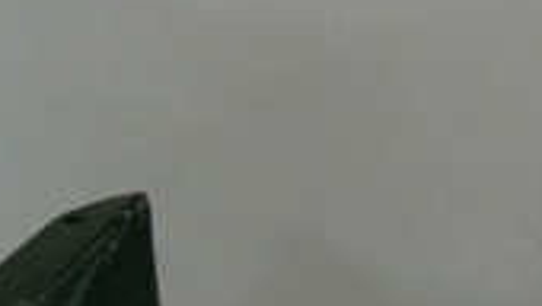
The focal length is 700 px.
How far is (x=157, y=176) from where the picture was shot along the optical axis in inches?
5.64

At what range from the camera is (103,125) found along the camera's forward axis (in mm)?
150

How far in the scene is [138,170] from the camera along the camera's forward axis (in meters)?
0.144

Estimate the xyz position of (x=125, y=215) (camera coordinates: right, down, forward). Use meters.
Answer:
(-0.017, 0.008, 0.088)

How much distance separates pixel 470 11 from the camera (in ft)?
0.536

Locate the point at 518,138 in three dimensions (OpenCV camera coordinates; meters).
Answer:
(0.053, -0.003, 0.144)

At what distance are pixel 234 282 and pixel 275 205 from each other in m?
0.018

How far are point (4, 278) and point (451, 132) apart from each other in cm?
9.8

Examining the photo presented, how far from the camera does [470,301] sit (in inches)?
4.93

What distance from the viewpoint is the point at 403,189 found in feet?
0.455

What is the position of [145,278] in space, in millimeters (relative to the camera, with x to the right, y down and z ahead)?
(-15, 16, 91)

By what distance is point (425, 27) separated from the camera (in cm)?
16.1

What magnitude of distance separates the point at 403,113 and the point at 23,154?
0.077 metres

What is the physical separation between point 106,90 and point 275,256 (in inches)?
2.08

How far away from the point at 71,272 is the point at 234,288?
5.8 cm

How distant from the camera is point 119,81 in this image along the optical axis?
156 millimetres

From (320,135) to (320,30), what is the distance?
29 mm

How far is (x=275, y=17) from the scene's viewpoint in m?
0.165
